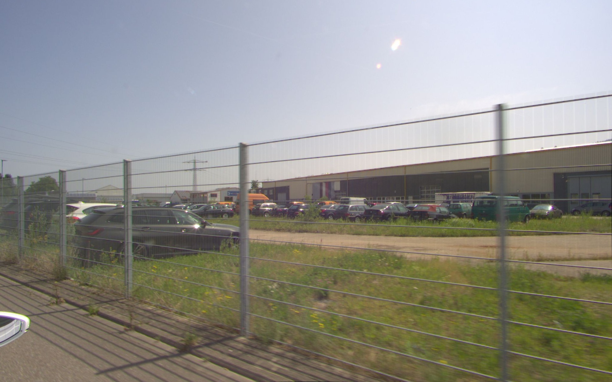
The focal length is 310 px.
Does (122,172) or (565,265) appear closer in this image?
(122,172)

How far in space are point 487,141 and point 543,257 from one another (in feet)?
31.5

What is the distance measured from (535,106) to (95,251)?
265 inches

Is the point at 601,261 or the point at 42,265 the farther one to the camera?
the point at 601,261

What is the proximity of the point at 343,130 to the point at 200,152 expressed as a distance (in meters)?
2.03

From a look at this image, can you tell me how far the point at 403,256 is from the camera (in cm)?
923

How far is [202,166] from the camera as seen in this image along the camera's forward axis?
3.78 metres

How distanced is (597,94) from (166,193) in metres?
4.50

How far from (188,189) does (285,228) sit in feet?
50.4

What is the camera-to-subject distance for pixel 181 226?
4016 mm

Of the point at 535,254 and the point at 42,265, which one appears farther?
the point at 535,254

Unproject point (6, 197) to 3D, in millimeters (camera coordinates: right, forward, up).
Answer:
(-7997, 8349, -24)

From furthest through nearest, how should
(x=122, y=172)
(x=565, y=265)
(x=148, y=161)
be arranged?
1. (x=565, y=265)
2. (x=122, y=172)
3. (x=148, y=161)

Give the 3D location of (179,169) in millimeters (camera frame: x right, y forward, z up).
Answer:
(-1681, 4151, 344)

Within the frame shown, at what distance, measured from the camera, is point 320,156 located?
115 inches

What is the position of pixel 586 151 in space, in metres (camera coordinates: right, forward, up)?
(34.59, 38.67, 5.36)

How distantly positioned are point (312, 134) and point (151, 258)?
6718 mm

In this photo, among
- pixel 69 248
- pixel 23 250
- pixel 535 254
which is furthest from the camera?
pixel 535 254

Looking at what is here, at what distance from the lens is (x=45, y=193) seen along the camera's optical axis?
6742 millimetres

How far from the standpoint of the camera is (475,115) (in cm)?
224

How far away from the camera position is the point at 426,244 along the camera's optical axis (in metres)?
13.0

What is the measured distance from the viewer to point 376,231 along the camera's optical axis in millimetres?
16706

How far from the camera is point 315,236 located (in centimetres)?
1620
